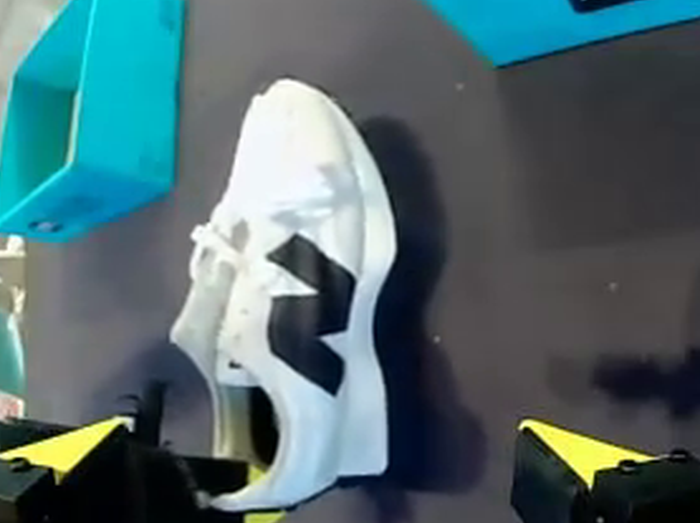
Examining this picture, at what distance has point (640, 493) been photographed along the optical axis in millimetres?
68

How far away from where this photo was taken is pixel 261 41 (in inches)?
21.54

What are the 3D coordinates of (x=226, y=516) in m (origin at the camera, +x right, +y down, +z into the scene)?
(-0.076, 0.162, 0.302)

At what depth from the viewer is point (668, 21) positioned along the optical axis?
0.29m

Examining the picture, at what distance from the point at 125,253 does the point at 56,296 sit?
260 mm

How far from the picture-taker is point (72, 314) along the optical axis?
30.70 inches

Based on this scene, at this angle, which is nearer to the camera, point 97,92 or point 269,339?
point 269,339

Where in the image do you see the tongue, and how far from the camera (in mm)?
(218, 299), 316 mm

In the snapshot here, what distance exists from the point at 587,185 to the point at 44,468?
339 mm

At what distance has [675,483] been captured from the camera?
0.223 feet

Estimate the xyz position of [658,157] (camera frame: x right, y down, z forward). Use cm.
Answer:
(20.0, -6.4, 29.8)

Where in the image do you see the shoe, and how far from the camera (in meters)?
[304,226], 0.322 meters

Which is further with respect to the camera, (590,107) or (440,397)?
(440,397)

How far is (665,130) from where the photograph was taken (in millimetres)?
295

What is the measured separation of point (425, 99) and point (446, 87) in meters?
0.02

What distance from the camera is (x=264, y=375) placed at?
30.2 centimetres

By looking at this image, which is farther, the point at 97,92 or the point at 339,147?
the point at 97,92

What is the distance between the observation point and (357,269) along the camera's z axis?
33.4cm

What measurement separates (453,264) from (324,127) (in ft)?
0.45
